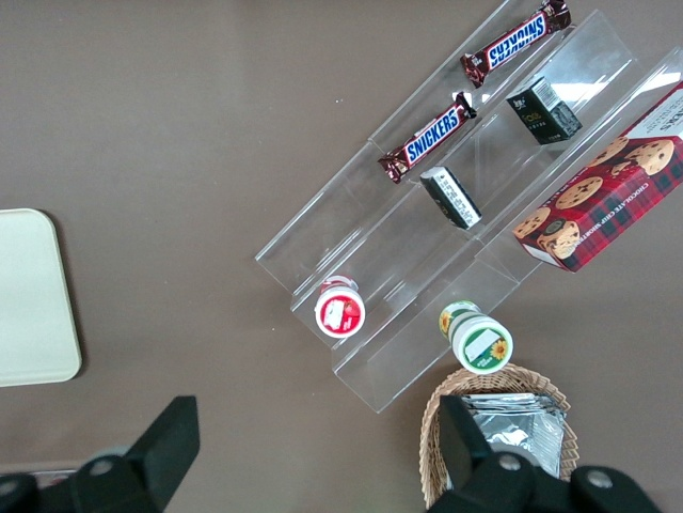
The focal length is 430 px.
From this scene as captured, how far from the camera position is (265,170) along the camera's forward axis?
0.58 m

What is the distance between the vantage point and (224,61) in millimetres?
559

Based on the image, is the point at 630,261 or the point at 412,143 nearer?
the point at 412,143

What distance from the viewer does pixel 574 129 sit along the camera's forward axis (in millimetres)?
457

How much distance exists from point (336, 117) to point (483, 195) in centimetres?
23.1

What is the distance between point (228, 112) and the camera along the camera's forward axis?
57.0cm

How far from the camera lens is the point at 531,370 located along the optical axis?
0.63m

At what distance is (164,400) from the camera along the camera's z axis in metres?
0.64

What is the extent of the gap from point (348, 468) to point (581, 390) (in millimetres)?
377

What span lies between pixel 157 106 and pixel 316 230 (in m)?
0.27

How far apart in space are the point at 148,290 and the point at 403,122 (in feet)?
1.41

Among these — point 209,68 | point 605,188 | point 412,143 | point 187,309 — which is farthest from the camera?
point 187,309

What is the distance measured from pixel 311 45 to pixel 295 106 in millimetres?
79

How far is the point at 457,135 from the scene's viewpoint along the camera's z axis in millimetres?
565

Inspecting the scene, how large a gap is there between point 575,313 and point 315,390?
402 millimetres

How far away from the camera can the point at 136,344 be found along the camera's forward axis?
2.034ft

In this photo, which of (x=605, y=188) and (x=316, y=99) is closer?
(x=605, y=188)

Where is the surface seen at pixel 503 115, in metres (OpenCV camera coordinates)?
(0.206, -0.183, 0.566)

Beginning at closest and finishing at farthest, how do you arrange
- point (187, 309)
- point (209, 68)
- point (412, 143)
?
point (412, 143) < point (209, 68) < point (187, 309)

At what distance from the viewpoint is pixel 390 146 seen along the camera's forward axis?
581mm

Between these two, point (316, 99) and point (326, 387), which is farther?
point (326, 387)

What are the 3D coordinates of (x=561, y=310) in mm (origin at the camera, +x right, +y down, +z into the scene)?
(314, 84, 625)

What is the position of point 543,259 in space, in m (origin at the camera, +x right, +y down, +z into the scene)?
(0.183, 0.005, 0.399)
